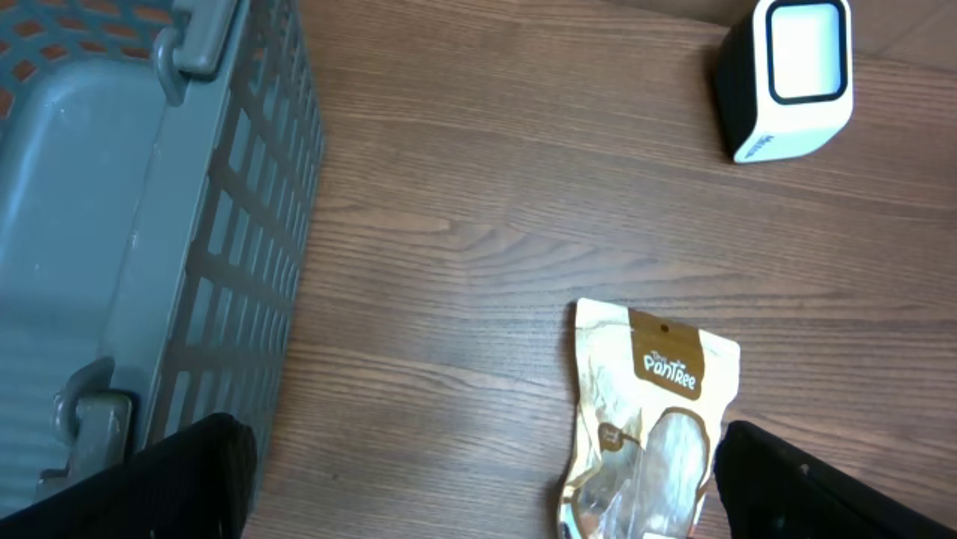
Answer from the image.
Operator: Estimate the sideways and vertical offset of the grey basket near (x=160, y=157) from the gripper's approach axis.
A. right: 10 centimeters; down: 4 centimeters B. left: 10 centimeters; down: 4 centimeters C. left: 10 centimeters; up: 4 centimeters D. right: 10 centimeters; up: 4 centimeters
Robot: C
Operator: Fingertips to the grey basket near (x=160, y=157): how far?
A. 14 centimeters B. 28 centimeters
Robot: A
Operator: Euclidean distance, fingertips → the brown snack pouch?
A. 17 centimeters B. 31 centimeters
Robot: B
